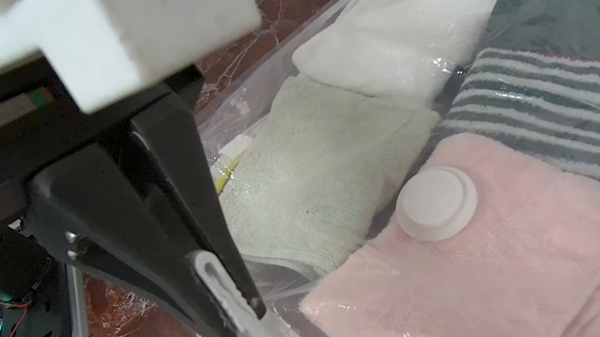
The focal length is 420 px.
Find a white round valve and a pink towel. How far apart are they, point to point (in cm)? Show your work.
White round valve: at (435, 201), depth ≈ 27.0 cm
Pink towel: at (485, 318), depth ≈ 22.3 cm
Gap in the image plane ≈ 6.1 cm
Depth gap = 27.0 - 22.3 = 4.7 cm
Straight-line distance = sqrt(gap in the image plane^2 + depth gap^2) = sqrt(6.1^2 + 4.7^2) = 7.7 cm
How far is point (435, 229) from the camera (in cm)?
26.3
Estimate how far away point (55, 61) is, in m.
0.077
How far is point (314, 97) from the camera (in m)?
0.401
